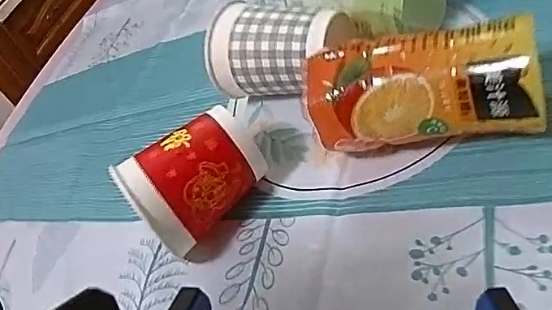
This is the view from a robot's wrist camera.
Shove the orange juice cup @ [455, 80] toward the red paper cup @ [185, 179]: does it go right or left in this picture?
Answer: left
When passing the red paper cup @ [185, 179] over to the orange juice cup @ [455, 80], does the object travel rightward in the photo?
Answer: yes
